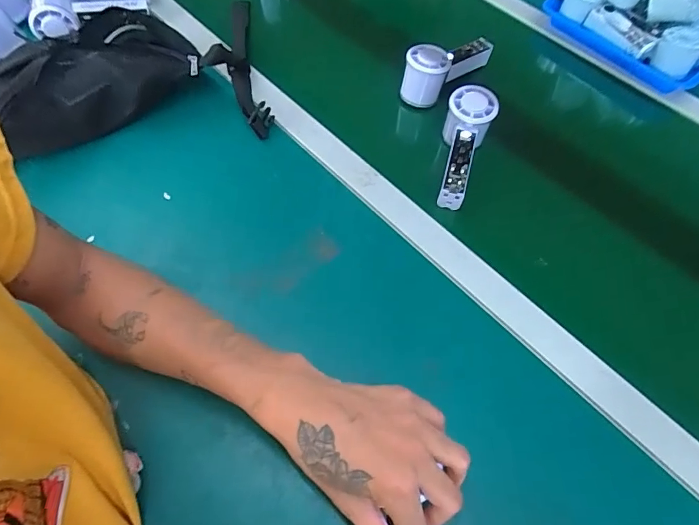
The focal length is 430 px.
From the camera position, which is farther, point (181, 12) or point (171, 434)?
point (181, 12)

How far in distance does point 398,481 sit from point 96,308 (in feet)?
0.860

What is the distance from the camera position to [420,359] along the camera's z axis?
0.428 meters

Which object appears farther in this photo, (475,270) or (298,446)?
(475,270)

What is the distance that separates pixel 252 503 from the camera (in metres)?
0.346

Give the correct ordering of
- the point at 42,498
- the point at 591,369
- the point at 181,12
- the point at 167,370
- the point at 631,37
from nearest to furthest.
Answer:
the point at 42,498, the point at 167,370, the point at 591,369, the point at 631,37, the point at 181,12

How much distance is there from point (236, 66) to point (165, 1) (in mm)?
224

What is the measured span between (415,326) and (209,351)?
0.204 meters

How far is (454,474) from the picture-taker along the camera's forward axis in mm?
308

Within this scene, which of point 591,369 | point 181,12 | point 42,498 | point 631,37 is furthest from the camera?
point 181,12

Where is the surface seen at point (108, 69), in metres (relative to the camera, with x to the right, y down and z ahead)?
(-0.284, -0.227, 0.509)

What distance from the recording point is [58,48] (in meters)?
0.482

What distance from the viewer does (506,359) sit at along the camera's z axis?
41.3 centimetres

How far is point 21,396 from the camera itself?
24.8cm

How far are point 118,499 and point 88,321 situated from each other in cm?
13.7

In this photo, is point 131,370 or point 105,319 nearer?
point 105,319

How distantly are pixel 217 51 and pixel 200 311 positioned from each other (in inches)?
14.37

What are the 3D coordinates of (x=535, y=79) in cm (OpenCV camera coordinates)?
(34.4, -33.8, 79.8)

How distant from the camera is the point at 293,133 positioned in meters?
0.554

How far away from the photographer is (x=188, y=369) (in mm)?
318

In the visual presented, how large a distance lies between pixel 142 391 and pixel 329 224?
0.243 metres

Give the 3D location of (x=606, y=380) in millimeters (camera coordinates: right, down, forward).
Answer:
(240, 110, 403)

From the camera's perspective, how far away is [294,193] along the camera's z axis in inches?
20.15
